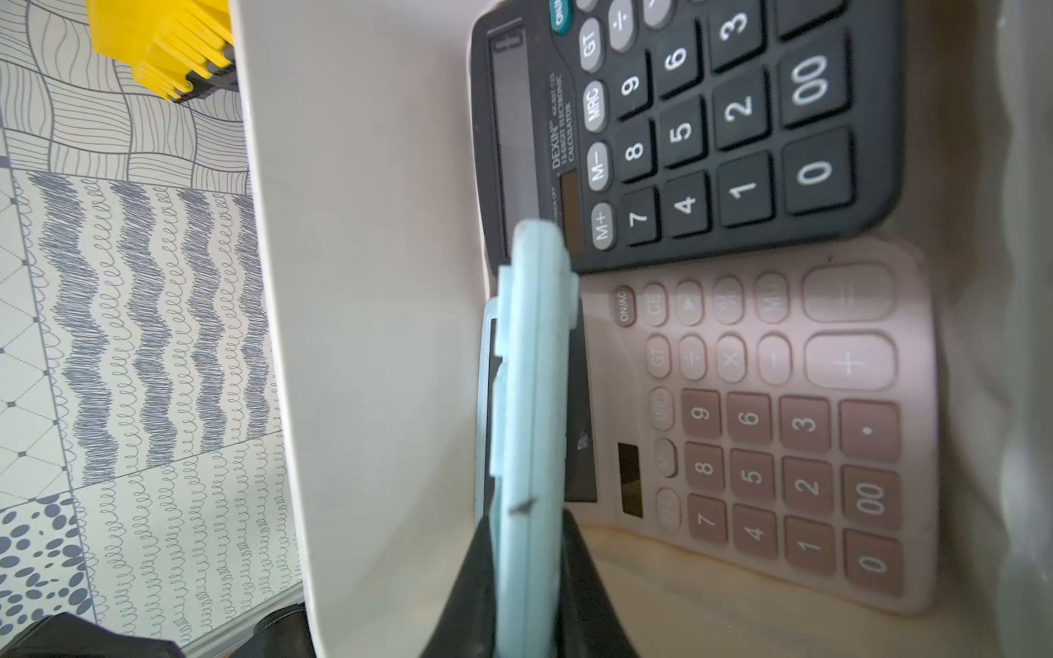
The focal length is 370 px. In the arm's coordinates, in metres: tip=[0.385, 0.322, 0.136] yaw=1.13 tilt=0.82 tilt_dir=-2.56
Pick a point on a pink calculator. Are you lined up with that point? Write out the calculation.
Pink calculator: at (798, 433)
Spot straight below the gripper: (662, 433)
Error right in the image ≈ 0.046 m
Error up in the image ≈ 0.011 m
Image right, in the arm's axes = (cos(yaw), sin(yaw)) = (cos(1.13), sin(1.13)) = (0.427, 0.904)
Image up, in the arm's axes = (-sin(yaw), cos(yaw)) = (-0.904, 0.427)
Move = error right * image right + error up * image up = 0.046 * (0.427, 0.904) + 0.011 * (-0.904, 0.427) = (0.010, 0.046) m
Goal = tip + move = (0.385, 0.322) + (0.010, 0.046) = (0.395, 0.368) m
Distance to move = sqrt(0.010^2 + 0.046^2) = 0.047 m
Lined up (within 0.02 m)? 0.047 >= 0.02, so no
